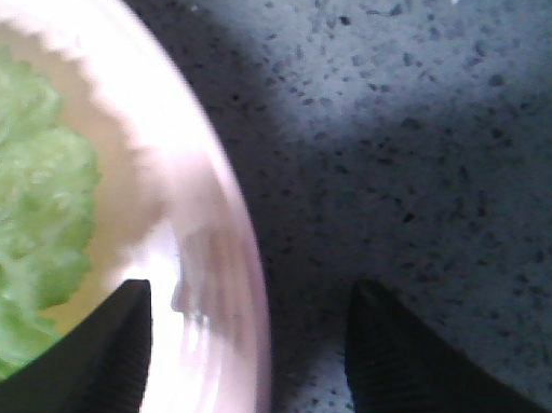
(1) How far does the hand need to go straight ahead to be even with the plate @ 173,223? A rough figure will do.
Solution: 2 cm
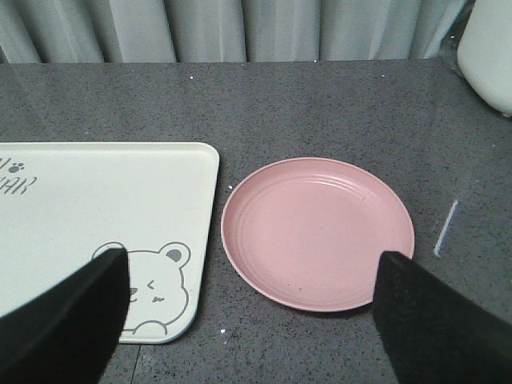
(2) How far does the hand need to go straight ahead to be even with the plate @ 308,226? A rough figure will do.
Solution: 29 cm
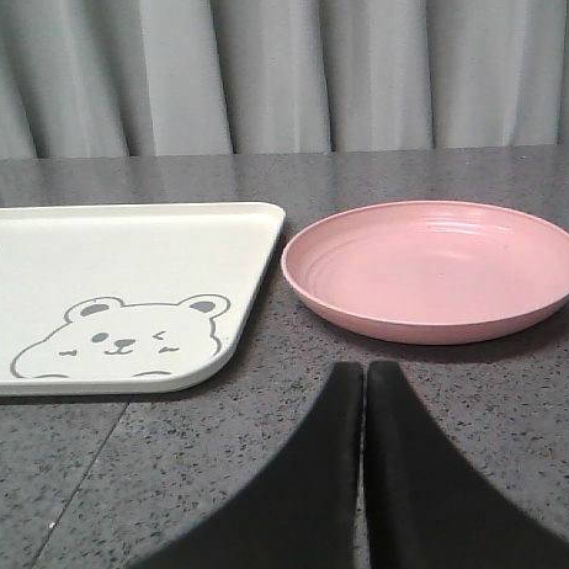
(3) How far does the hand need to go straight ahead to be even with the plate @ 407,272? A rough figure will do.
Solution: 29 cm
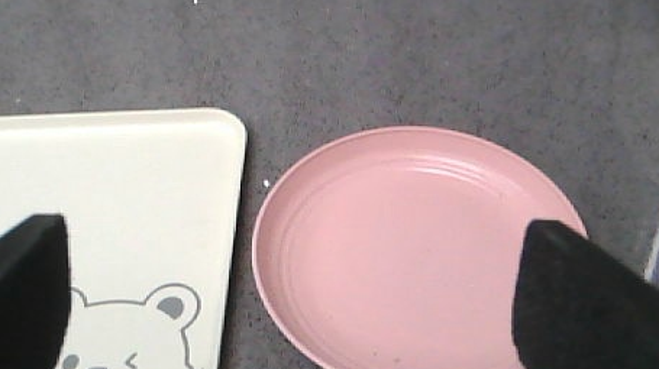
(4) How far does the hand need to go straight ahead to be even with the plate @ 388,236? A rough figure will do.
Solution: 30 cm
